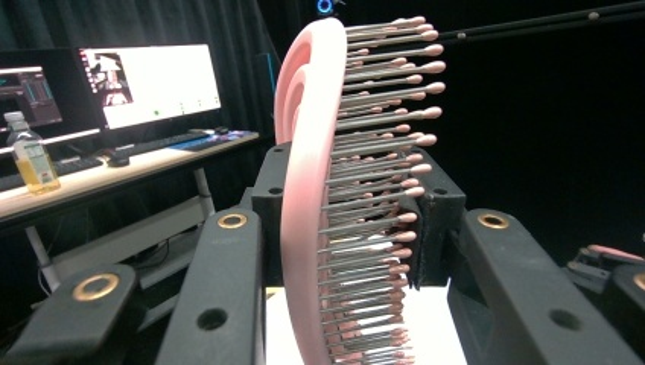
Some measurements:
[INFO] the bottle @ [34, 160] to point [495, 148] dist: 142.7 cm
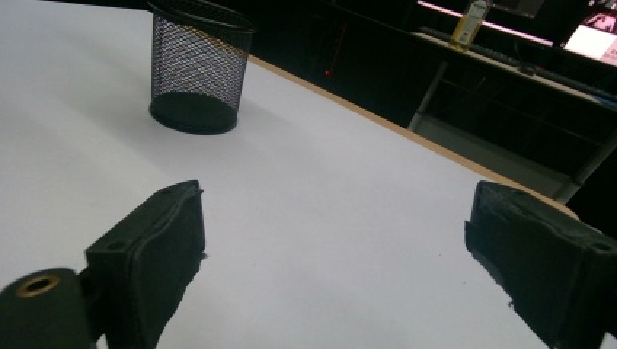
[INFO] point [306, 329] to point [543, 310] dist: 11.7 cm
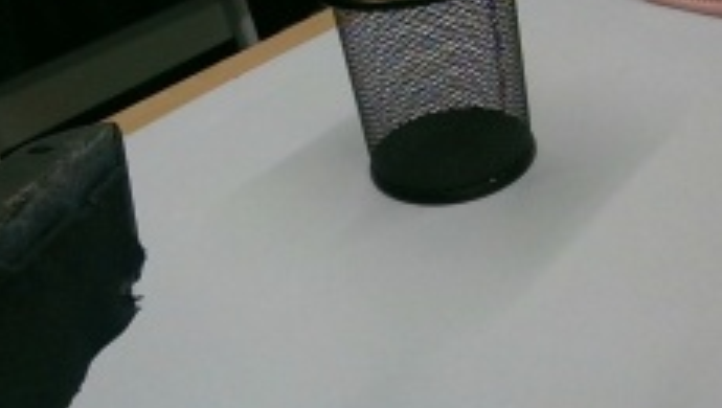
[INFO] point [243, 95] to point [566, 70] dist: 22.0 cm
